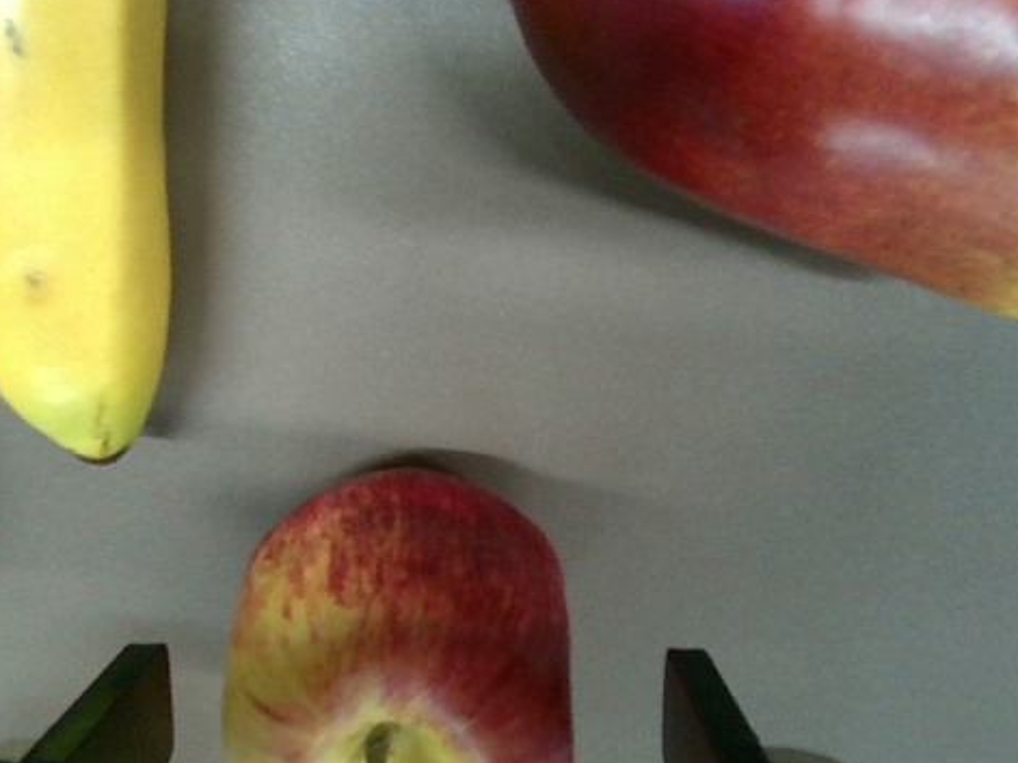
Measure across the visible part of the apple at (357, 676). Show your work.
Real size ≈ 5.8 cm
Edges: (228, 676), (567, 676)
Apparent size = 567 − 228 = 339 px
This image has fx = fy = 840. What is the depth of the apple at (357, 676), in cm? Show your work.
Depth = focal length × real size / apparent size = 840 × 5.8 / 339 = 14.4 cm
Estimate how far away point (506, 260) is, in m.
0.174
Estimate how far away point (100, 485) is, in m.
0.195
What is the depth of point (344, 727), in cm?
13.5
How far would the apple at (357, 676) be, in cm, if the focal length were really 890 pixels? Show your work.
Depth = focal length × real size / apparent size = 890 × 5.8 / 339 = 15.2 cm
